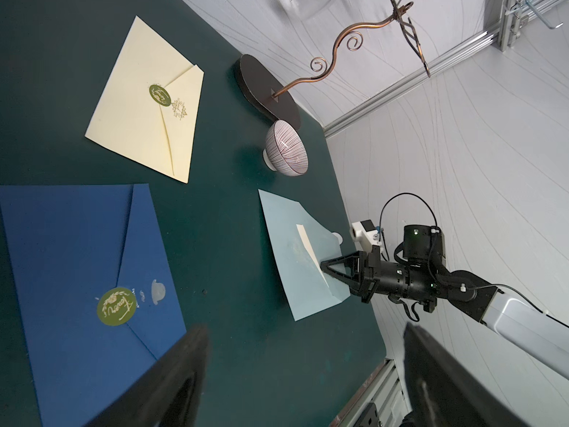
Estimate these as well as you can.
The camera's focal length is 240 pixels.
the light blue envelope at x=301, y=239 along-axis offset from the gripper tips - 35.2cm
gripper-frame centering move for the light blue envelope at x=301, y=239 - Left by 1.4cm / down by 20.4cm
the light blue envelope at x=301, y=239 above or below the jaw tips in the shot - Above
